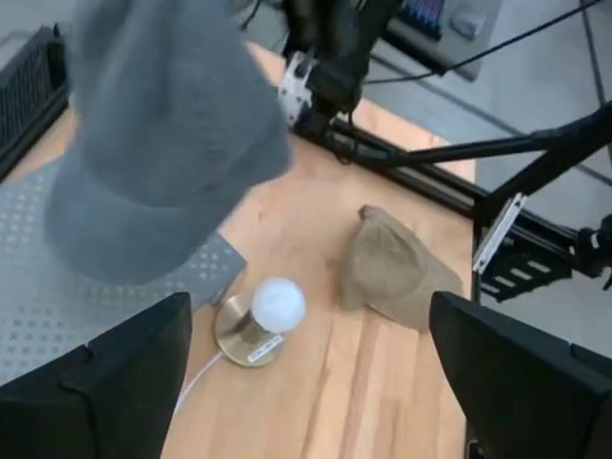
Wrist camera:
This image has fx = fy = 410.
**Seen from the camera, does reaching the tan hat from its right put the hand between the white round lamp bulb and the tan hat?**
no

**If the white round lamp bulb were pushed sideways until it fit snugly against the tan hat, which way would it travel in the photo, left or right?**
right

